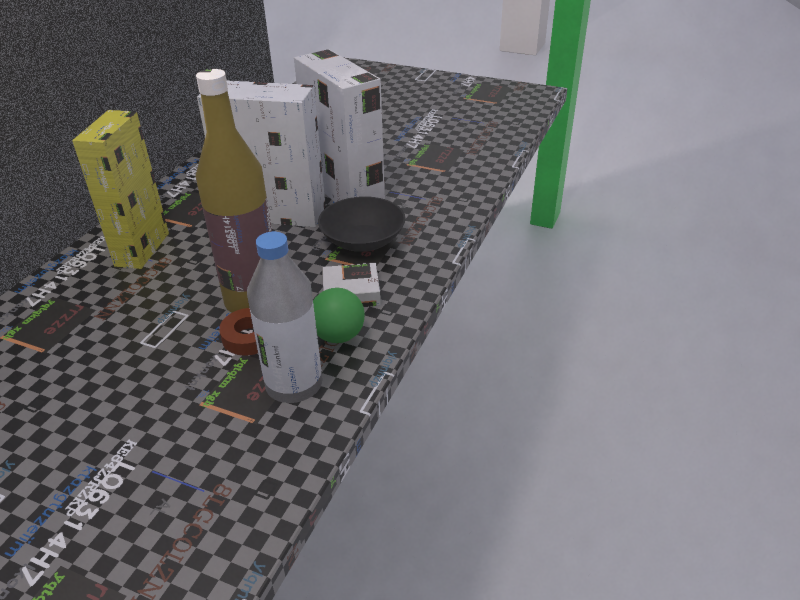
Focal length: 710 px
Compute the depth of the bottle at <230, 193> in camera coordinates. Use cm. 79.4 cm.
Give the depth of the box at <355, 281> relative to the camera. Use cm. 91.9 cm.
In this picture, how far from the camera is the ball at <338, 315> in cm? 81.9 cm.
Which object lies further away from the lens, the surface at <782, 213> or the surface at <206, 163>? The surface at <782, 213>.
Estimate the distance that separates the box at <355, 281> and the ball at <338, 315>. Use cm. 10.9 cm.
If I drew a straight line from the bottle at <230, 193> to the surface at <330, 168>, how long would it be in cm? 31.6 cm.
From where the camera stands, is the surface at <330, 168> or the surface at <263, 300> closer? The surface at <263, 300>.
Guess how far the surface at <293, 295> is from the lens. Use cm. 70.5 cm.
